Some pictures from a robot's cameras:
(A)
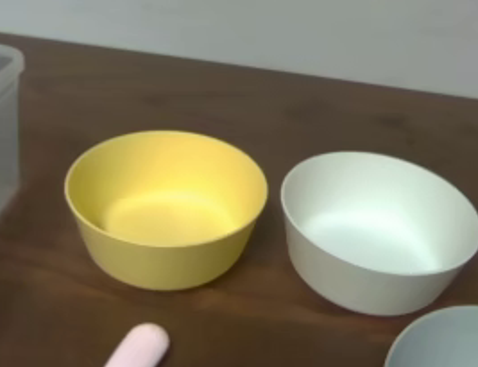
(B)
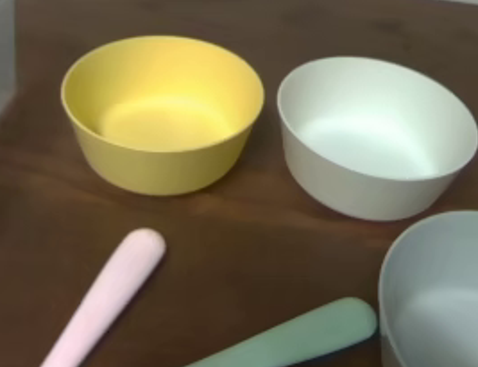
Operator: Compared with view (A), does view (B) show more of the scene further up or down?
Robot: down
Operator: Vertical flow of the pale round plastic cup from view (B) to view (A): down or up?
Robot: down
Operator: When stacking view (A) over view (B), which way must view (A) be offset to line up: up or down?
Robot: up
